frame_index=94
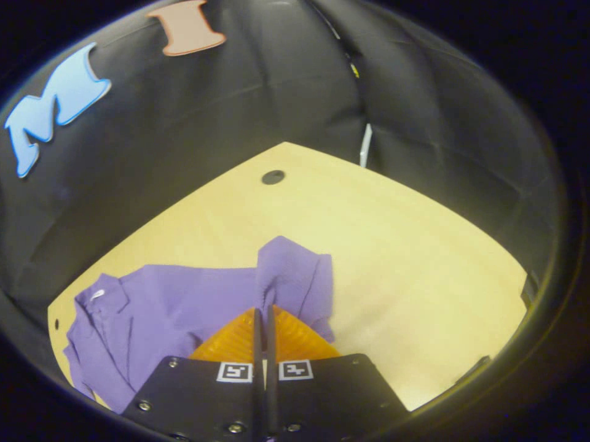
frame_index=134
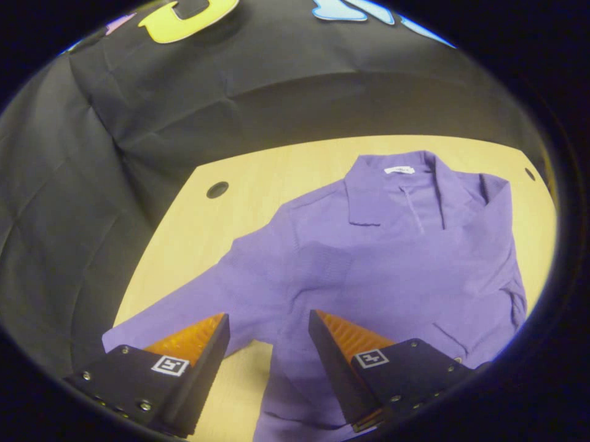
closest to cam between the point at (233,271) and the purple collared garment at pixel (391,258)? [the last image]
purple collared garment at pixel (391,258)
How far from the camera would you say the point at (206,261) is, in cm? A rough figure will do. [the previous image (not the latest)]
26
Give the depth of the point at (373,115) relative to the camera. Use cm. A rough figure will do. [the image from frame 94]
53
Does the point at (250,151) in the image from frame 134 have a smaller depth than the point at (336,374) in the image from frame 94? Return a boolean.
False
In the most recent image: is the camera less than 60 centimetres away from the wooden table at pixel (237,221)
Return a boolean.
True
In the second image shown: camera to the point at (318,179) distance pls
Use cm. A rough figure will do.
36
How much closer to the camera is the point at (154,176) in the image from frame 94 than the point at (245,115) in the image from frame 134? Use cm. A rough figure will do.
6
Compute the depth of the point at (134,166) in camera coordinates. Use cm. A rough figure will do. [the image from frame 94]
32
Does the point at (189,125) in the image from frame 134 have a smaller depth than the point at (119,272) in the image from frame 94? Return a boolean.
False
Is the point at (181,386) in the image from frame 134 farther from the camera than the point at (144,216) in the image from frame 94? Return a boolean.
False
